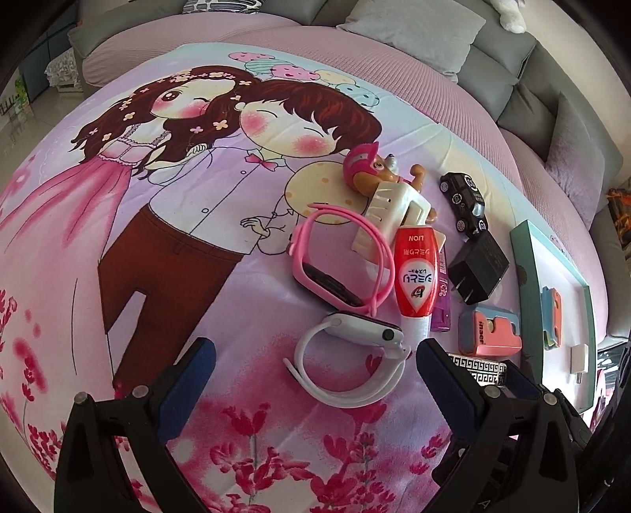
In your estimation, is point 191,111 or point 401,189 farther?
point 191,111

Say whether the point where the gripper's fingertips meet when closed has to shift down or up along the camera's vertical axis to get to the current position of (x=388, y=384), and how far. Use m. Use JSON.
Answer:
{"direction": "down", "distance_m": 0.023}

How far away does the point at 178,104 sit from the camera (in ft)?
0.544

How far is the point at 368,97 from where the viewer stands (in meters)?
0.243

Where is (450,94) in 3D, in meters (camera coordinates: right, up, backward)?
(0.316, 0.413, -0.384)

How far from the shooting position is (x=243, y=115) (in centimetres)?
17.8

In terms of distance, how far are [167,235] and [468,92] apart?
954 millimetres

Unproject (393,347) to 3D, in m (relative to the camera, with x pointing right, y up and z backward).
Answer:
(0.038, -0.036, -0.109)

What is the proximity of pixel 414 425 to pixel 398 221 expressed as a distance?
0.127 metres

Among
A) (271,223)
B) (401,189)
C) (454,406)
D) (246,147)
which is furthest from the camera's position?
(246,147)

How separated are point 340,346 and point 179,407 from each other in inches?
3.53

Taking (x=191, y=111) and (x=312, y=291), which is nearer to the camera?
(x=312, y=291)

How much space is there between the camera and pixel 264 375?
4.52 inches

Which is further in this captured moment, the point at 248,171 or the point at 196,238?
the point at 248,171

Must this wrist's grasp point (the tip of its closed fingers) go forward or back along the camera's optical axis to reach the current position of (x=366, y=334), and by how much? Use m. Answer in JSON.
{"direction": "back", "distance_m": 0.023}

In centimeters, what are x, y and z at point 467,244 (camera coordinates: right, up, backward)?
(13.3, 2.4, -17.9)

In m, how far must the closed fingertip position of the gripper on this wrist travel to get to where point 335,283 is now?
0.031

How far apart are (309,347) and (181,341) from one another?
0.227 feet

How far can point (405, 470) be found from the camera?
0.106 meters

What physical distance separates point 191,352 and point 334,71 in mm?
379

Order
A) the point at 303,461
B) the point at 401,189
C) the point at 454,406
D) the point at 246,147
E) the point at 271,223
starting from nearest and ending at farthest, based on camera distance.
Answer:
1. the point at 454,406
2. the point at 303,461
3. the point at 401,189
4. the point at 271,223
5. the point at 246,147

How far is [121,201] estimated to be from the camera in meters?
0.124

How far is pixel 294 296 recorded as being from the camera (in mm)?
135

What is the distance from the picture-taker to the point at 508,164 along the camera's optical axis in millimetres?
349

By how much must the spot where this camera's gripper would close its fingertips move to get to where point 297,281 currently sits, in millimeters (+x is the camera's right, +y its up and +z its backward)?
(-10, 30, -8)

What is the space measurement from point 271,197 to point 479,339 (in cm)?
17.6

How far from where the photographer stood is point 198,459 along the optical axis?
0.284 ft
